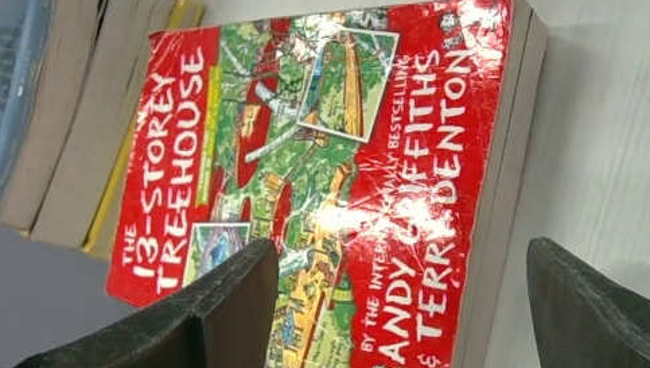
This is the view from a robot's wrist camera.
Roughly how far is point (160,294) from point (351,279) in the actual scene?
Estimated: 0.109 metres.
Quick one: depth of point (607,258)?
Depth: 0.151 metres.
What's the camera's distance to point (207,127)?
It's about 0.260 metres away.
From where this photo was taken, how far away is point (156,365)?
That's 0.082 metres.
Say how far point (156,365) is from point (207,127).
Just about 0.187 metres.
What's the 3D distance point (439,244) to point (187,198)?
They're about 0.130 metres apart.
